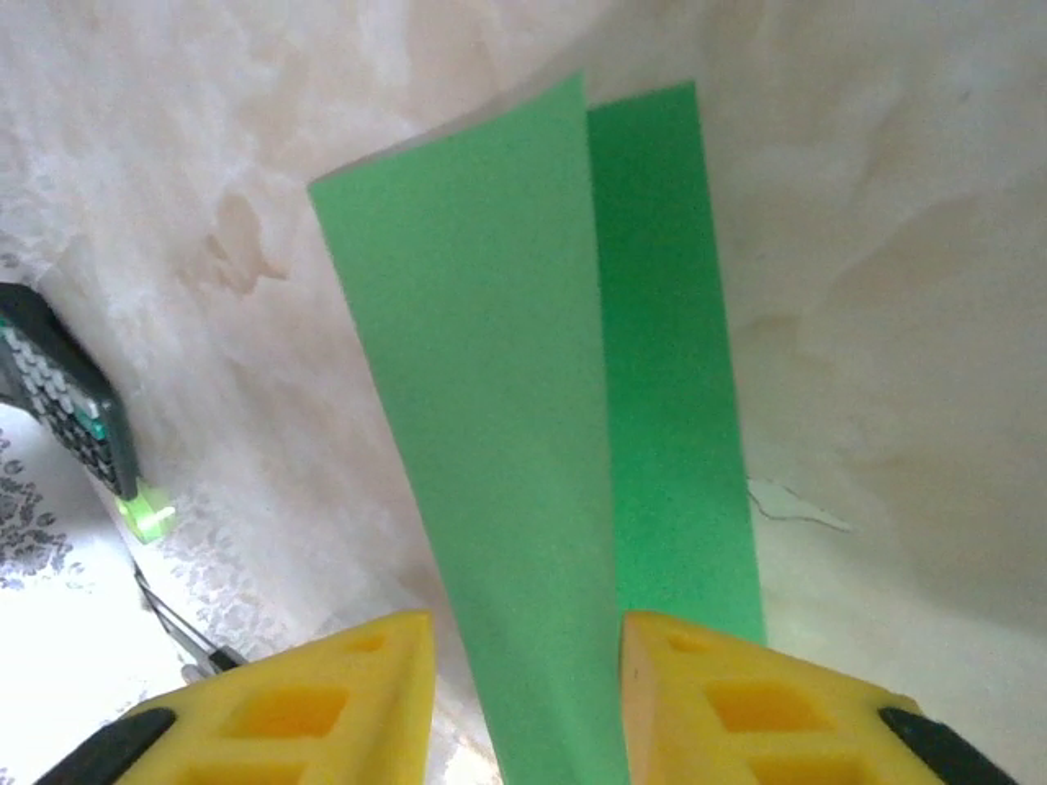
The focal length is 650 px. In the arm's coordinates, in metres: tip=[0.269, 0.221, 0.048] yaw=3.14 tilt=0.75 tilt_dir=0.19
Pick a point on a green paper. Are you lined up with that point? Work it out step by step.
Green paper: pixel (684, 548)
Going straight down, the gripper lands at: (656, 518)
Error right in the image ~ 0.006 m
Error up in the image ~ -0.004 m
Image right, in the arm's axes = (cos(yaw), sin(yaw)) = (cos(3.14), sin(3.14)) = (-1.000, 0.002)
Image up, in the arm's axes = (-sin(yaw), cos(yaw)) = (-0.002, -1.000)
Move = error right * image right + error up * image up = 0.006 * (-1.000, 0.002) + (-0.004) * (-0.002, -1.000) = (-0.006, 0.004) m
Target = tip + move = (0.269, 0.221) + (-0.006, 0.004) = (0.263, 0.225) m
Distance to move = sqrt((-0.006)**2 + 0.004**2) = 0.007 m
Lined up (within 0.02 m)? 0.007 < 0.02, so yes
